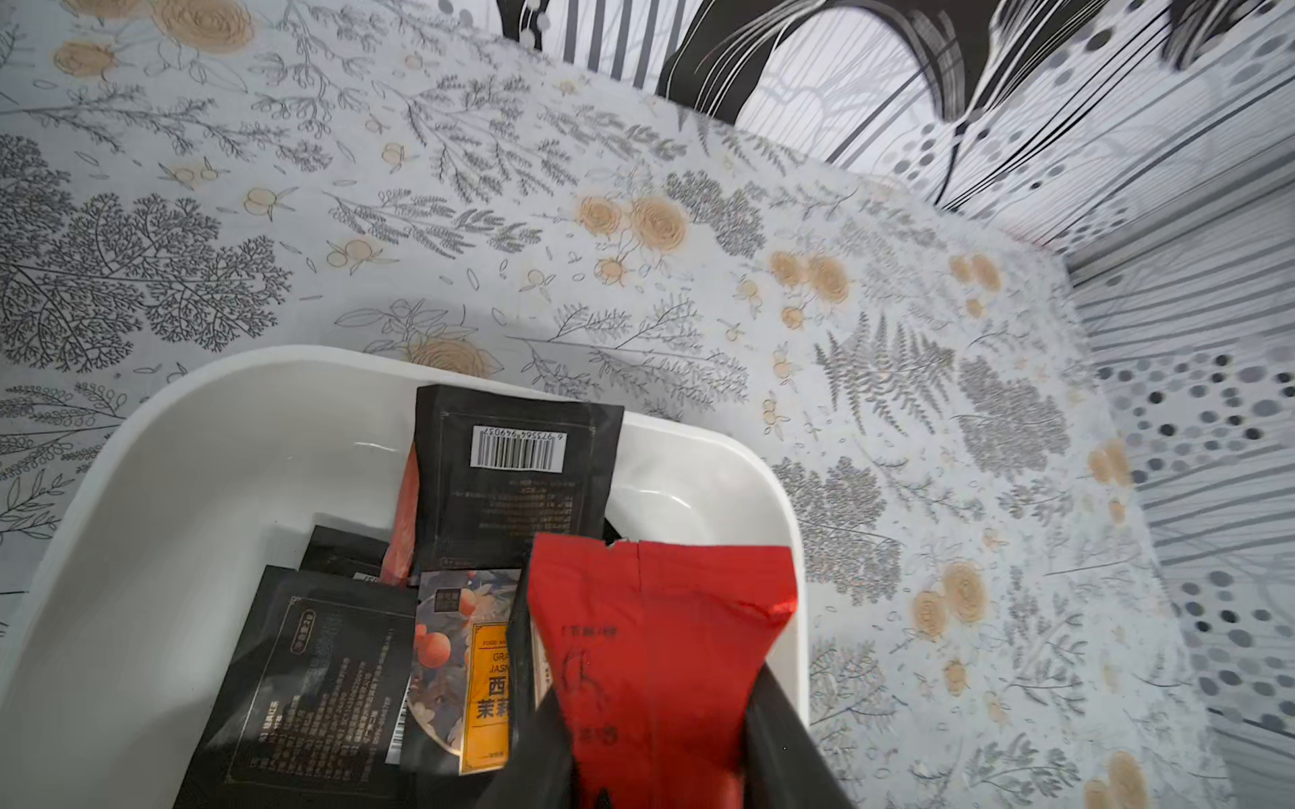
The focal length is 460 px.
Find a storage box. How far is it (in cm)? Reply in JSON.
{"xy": [211, 394], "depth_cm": 14.5}
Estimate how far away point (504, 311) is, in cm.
25.4
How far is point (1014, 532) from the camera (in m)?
0.364
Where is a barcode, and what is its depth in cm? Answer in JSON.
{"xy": [519, 462], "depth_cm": 18.1}
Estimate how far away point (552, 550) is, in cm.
8.7
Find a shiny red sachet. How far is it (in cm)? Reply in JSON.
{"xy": [651, 631], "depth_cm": 7.7}
